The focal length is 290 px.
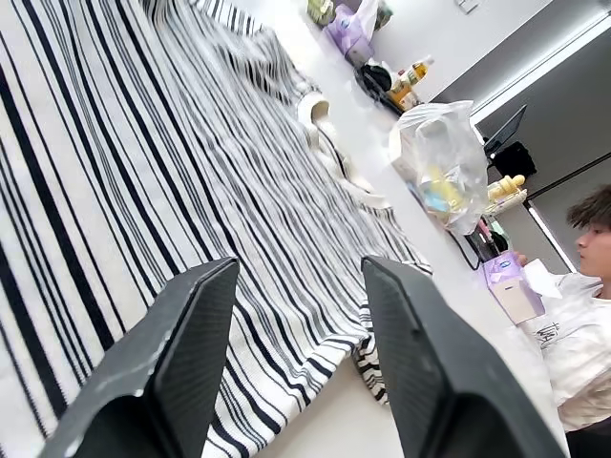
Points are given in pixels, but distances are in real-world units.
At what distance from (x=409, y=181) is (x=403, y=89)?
1.942ft

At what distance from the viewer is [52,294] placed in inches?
3.62

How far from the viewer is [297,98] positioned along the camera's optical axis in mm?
332

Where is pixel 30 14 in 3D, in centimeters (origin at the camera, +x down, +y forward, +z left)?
(-10.8, 12.9, 12.8)

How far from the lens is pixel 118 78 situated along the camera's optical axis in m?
0.153

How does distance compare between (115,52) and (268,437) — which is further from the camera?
(115,52)

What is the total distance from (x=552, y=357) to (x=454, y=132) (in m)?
0.627

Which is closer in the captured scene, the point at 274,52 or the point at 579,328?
the point at 274,52

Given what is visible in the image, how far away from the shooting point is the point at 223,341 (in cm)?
9.0

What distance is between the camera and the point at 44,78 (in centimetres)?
12.2

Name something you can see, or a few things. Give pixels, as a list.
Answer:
- clear plastic bag [444, 162]

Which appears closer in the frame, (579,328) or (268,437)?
(268,437)

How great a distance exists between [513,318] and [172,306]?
73.4 centimetres

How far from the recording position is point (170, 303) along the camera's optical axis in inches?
2.70

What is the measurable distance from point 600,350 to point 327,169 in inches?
32.75

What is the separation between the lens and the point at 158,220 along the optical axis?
0.133 meters

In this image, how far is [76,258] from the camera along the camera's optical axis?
0.102 m

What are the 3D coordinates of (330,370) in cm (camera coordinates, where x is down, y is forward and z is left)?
(6.5, 15.1, -1.4)
